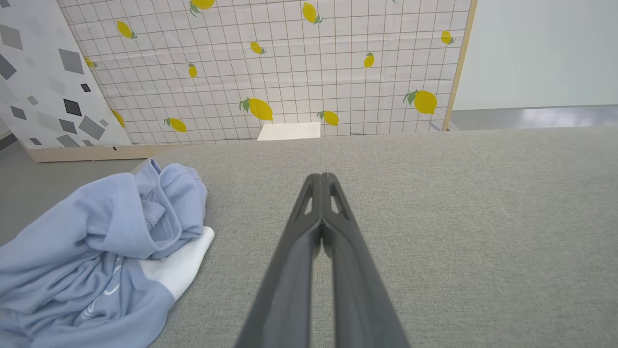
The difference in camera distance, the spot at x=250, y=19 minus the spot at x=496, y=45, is -16.9 cm.
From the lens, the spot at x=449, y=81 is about 83.0 cm away.
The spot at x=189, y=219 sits 24.7 cm from the camera.
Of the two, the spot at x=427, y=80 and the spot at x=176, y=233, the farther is the spot at x=427, y=80.
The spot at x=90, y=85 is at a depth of 88.9 cm.
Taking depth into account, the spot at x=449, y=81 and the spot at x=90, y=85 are 126.5 cm apart.
